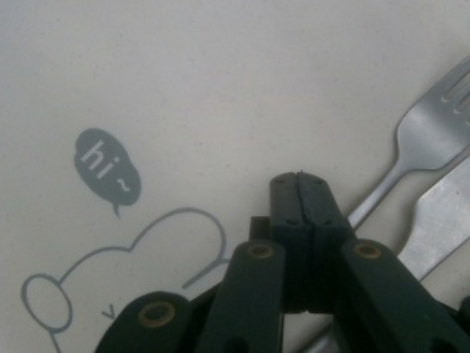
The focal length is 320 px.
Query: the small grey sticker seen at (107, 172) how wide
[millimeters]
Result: 19 millimeters
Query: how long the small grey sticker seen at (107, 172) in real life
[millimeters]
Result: 32 millimeters
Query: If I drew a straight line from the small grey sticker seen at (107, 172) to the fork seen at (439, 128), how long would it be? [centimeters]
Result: 12.3 centimeters
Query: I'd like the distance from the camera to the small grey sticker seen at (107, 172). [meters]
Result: 0.116 meters
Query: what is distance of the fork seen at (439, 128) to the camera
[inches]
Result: 4.6 inches
